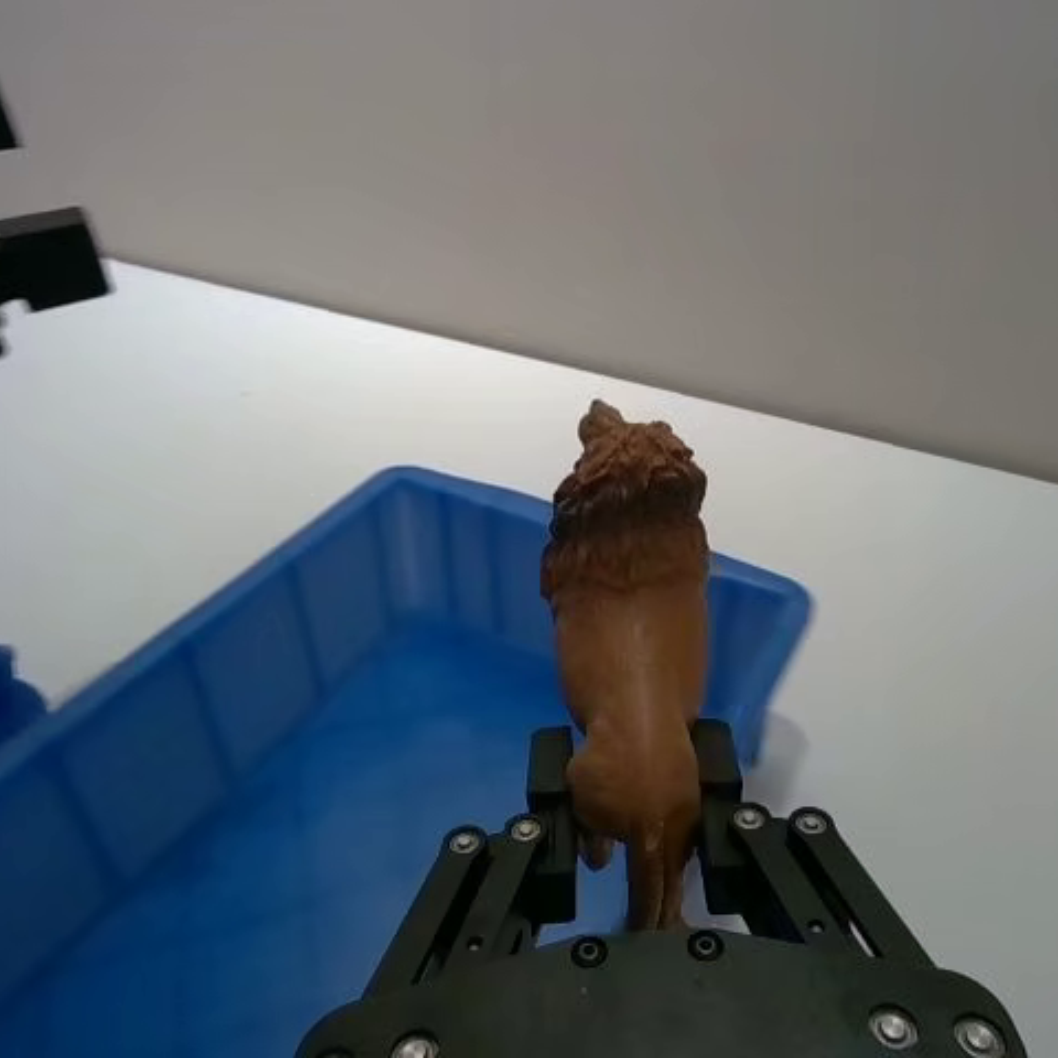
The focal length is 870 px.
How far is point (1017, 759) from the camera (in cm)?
33.5
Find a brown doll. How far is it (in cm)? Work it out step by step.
Location: (627, 574)
Opposite edges: (624, 419), (624, 843)
Apparent size = 843 - 419 = 424 px
Physical size ~ 7.9 cm
Depth = focal length * physical size / apparent size = 870 * 7.9 / 424 = 16.2 cm
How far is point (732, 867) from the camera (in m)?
0.143
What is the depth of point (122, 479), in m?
0.471
